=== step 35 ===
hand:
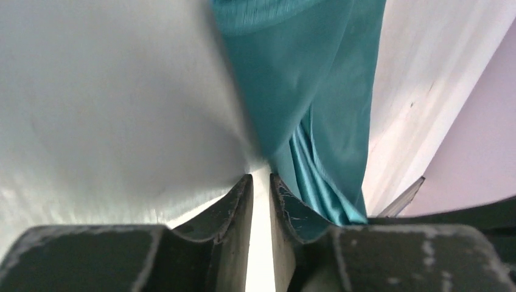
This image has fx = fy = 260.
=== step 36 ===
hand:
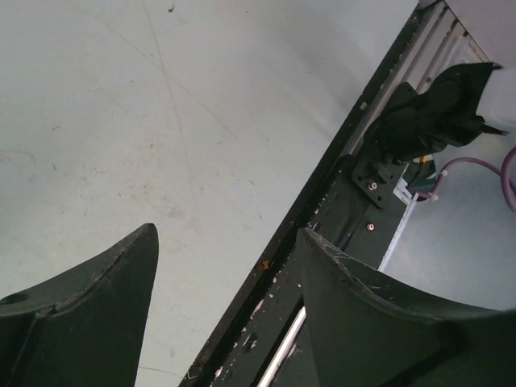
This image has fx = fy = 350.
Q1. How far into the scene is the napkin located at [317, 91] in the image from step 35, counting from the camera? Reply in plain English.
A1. The napkin located at [317, 91] in the image from step 35 lies at roughly 148 millimetres from the camera.

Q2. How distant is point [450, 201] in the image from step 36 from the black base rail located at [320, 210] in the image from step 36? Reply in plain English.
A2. From the black base rail located at [320, 210] in the image from step 36 to point [450, 201] in the image from step 36 it is 248 millimetres.

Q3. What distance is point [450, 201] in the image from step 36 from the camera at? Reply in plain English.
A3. The estimated depth of point [450, 201] in the image from step 36 from the camera is 555 millimetres.

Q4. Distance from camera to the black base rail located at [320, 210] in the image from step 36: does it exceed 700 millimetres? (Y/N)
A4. N

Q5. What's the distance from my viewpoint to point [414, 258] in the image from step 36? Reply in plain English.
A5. Seen from the camera, point [414, 258] in the image from step 36 lies at a depth of 500 millimetres.

